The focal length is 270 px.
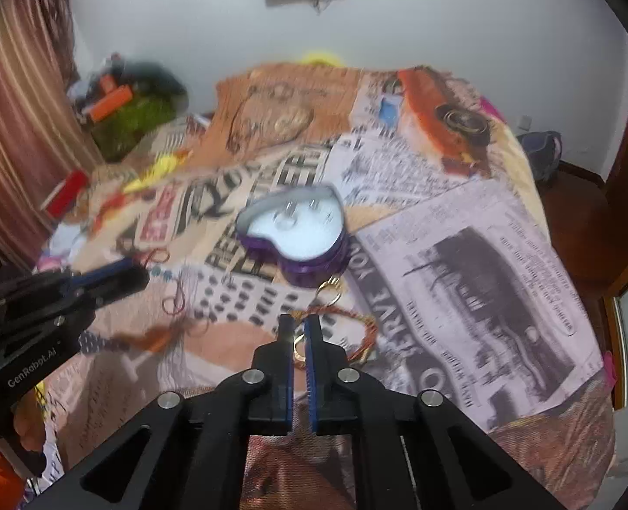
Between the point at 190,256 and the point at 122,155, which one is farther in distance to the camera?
the point at 122,155

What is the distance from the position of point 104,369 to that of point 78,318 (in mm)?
106

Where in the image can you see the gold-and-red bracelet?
(340,335)

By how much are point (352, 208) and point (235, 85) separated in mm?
576

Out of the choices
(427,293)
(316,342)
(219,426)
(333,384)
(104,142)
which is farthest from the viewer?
(104,142)

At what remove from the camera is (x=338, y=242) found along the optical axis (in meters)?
0.205

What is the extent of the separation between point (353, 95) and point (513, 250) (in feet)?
1.659

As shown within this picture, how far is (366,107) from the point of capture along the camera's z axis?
1.661 feet

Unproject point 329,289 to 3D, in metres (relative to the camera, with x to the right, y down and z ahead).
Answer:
(0.012, 0.027, 0.211)

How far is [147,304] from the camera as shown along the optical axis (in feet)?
0.668

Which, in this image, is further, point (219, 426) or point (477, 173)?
point (477, 173)

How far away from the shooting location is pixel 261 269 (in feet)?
0.766

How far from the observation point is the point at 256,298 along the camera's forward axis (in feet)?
0.689

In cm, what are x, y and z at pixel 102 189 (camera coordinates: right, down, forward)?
(-76.9, -24.7, 73.8)

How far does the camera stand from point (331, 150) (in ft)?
1.089

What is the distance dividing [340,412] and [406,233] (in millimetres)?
201

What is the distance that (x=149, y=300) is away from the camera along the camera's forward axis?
8.15 inches

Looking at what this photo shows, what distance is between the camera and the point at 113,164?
828mm
